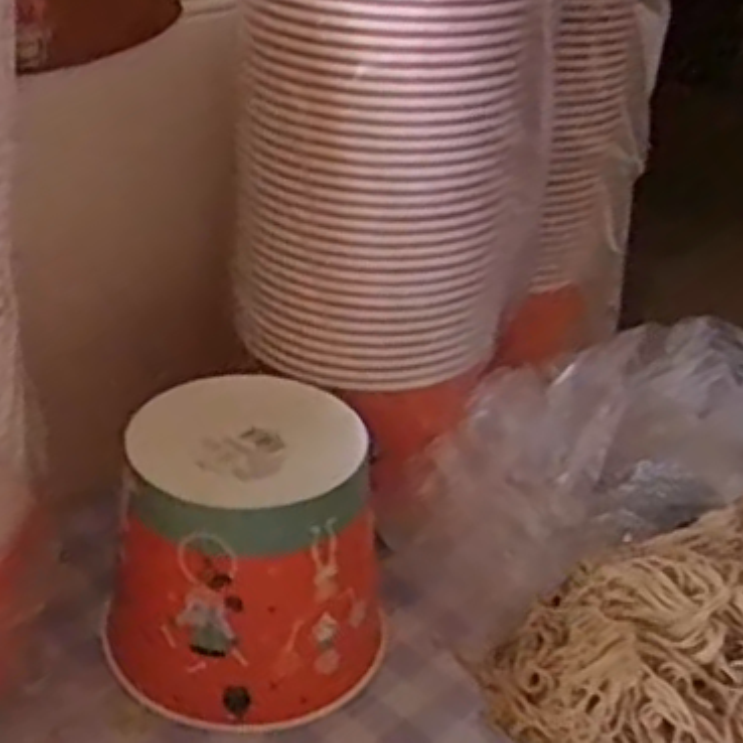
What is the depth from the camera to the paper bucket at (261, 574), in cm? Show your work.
Edges: (243, 373), (243, 731)
True size across the line of sight ≈ 20.0 cm
Apparent size = 731 - 373 = 358 px
Focal length ≈ 1140 px
Distance = focal length × true size / apparent size = 1140 × 20.0 / 358 = 63.7 cm
